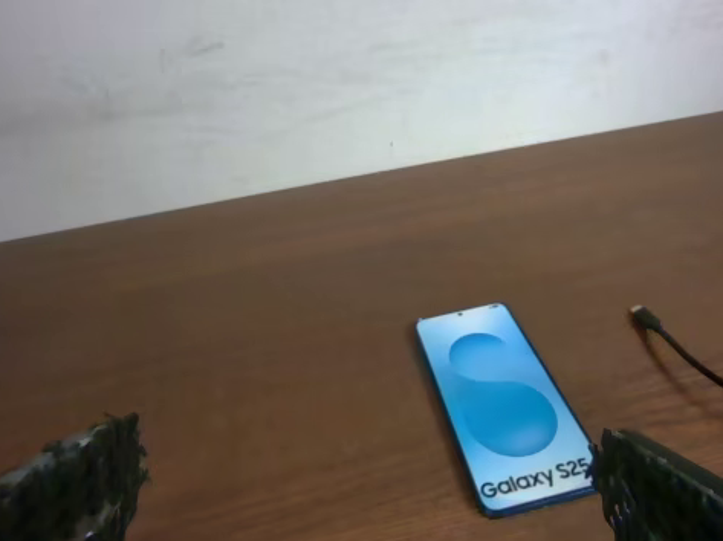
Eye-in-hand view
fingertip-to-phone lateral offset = 0.087 m to the right
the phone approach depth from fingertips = 0.154 m
